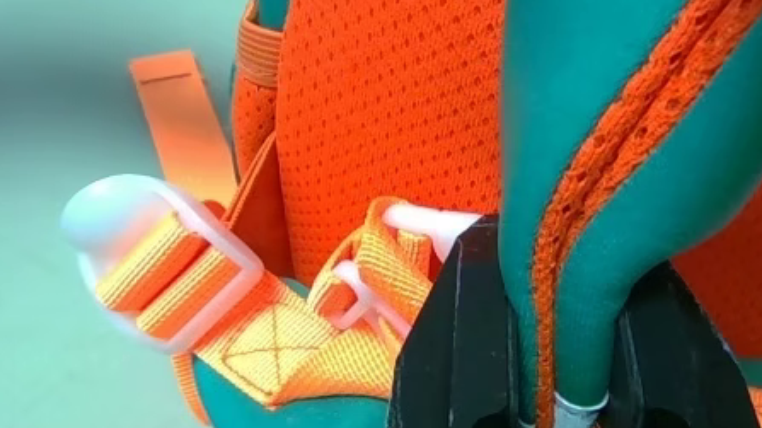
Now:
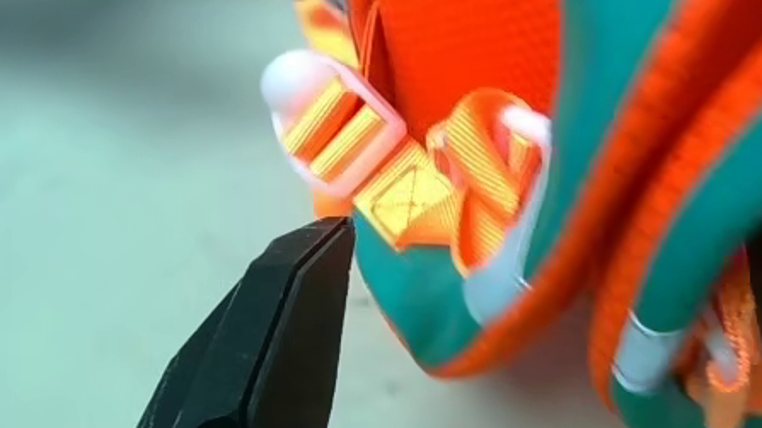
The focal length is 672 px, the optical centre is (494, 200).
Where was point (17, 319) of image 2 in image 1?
out of view
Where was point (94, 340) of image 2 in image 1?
out of view
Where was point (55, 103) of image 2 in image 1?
out of view
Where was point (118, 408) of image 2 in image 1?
out of view
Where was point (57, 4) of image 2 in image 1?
out of view
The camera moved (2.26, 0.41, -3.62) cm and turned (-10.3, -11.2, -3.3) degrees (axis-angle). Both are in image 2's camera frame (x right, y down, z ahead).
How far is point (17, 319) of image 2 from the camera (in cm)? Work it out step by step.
In image 1: out of view, so can't triangulate
Depth ≈ 23.1 cm
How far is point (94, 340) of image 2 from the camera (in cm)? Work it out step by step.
In image 1: out of view, so can't triangulate
Depth ≈ 22.9 cm
